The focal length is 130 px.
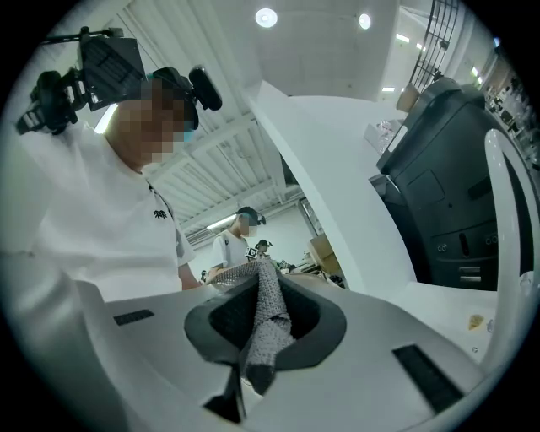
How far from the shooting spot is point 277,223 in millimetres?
3596

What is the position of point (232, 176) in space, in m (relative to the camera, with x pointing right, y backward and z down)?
(-0.772, -2.538, -0.744)

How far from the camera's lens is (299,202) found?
249.2 cm

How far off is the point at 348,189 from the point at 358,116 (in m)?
2.115

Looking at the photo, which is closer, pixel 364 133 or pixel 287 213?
pixel 364 133

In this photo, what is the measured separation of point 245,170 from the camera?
8.297 ft

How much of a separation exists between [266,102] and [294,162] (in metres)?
0.587

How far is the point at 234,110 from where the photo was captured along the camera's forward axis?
1.400 m

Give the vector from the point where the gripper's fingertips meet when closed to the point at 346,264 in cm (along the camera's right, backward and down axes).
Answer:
(34.3, -38.1, 17.5)

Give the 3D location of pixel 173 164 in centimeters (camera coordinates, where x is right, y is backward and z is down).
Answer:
(-141.1, -154.5, -71.1)

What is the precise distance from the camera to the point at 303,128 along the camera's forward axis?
61.9 cm

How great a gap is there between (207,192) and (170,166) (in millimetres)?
1150

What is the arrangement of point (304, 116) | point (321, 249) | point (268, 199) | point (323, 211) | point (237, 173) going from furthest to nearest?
point (268, 199), point (237, 173), point (321, 249), point (304, 116), point (323, 211)

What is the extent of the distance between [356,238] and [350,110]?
2362mm

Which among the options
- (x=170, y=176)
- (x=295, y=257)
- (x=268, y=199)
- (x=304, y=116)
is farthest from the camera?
(x=268, y=199)

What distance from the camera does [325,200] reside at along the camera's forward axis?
48.7 cm

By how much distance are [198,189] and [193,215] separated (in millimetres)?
1133

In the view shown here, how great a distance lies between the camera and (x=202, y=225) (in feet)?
11.426

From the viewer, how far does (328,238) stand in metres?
0.620

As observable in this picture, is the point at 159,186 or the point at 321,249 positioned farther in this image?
the point at 159,186

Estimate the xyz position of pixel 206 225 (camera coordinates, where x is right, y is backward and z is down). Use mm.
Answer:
(-1873, -3535, 388)

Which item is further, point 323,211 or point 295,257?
point 295,257

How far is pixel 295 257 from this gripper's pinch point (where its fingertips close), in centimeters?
338.9

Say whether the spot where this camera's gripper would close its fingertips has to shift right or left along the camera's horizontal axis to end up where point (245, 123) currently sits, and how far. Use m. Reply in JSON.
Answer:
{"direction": "left", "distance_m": 0.300}

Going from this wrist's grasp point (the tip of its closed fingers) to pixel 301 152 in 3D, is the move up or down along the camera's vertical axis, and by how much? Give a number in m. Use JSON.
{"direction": "up", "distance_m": 0.345}

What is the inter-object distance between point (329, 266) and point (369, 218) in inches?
46.10

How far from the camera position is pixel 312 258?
1888mm
